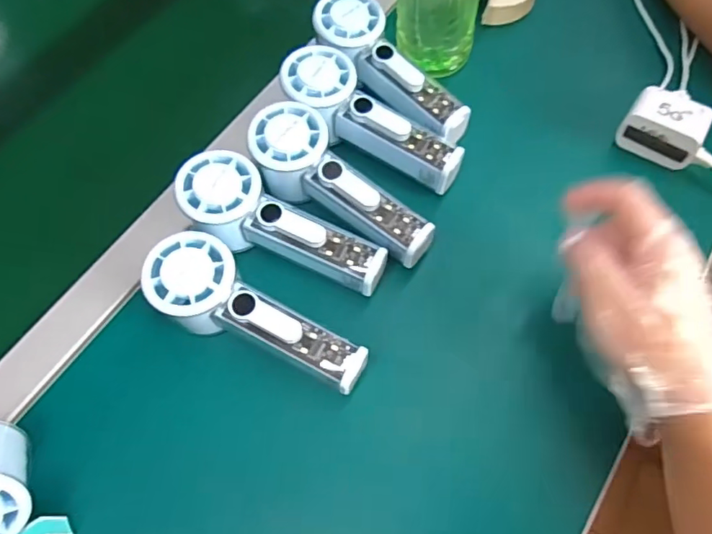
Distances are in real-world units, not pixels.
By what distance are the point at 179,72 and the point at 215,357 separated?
0.401 m

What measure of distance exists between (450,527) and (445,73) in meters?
0.375

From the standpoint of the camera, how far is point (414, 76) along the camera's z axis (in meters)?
0.414

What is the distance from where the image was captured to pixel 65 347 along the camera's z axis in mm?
391

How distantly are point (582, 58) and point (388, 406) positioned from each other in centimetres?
36.2

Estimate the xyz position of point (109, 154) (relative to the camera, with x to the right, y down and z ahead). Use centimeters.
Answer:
(-27.9, -12.7, 61.7)

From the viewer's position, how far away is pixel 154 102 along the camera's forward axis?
62.9 centimetres

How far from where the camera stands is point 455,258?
39.8 centimetres

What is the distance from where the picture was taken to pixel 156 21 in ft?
1.985

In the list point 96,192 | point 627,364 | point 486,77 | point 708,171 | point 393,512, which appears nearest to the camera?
point 627,364

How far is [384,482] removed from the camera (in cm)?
35.2

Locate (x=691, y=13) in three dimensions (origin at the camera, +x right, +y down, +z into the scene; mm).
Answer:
(309, -232, 468)

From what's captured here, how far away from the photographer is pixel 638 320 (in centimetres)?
26.8

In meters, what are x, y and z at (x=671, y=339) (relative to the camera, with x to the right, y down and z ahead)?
(0.166, 0.038, 0.264)

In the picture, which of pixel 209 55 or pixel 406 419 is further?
pixel 209 55

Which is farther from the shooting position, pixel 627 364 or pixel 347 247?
pixel 347 247

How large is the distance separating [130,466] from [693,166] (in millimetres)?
468

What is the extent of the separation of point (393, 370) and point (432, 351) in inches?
1.26

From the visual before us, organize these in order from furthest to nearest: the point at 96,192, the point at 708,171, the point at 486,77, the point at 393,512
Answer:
1. the point at 96,192
2. the point at 486,77
3. the point at 708,171
4. the point at 393,512

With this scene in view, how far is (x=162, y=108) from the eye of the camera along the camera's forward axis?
636 millimetres

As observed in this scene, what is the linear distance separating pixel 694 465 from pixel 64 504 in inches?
15.00

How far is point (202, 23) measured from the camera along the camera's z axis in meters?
0.616

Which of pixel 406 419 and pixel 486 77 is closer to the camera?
pixel 406 419
